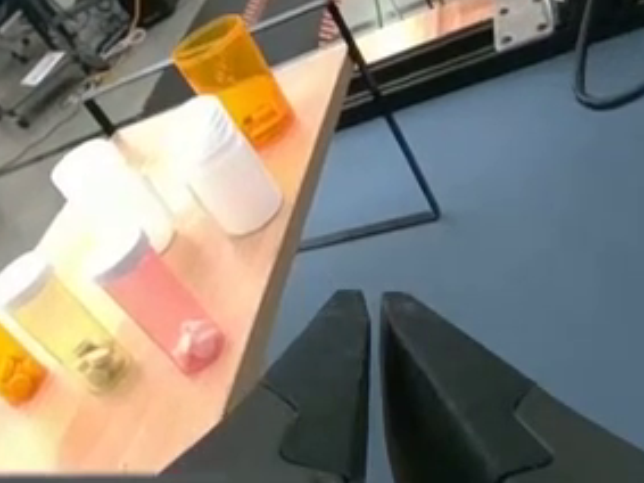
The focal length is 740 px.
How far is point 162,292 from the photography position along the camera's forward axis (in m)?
0.278

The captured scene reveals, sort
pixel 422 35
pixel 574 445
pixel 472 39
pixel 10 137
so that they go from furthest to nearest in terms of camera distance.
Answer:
pixel 10 137 → pixel 422 35 → pixel 472 39 → pixel 574 445

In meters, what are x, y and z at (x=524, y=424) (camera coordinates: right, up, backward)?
(0.018, -0.016, -0.067)

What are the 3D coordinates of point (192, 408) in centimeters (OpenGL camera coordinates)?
(-4.9, -6.2, -27.9)

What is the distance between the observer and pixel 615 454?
0.062 metres

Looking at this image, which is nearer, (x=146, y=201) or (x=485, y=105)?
(x=146, y=201)

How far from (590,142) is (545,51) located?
12.7 cm

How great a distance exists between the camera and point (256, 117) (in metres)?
0.403

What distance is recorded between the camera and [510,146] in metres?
0.545

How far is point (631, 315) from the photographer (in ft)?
1.301

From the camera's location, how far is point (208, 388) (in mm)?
283

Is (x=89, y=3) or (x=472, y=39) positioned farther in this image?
(x=89, y=3)

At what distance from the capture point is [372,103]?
0.658 m

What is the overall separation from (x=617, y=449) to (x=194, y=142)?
0.278 m

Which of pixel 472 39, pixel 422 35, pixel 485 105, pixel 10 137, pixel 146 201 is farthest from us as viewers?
pixel 10 137

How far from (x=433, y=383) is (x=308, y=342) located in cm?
1.6

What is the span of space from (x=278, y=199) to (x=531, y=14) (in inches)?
14.64

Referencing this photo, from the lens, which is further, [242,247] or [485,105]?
[485,105]

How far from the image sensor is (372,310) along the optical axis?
482mm

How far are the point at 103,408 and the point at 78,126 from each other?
3411mm

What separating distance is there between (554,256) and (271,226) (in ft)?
0.650

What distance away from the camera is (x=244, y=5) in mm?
3455

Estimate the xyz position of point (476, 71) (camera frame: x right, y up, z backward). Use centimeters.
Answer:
(13.2, 14.5, -62.3)
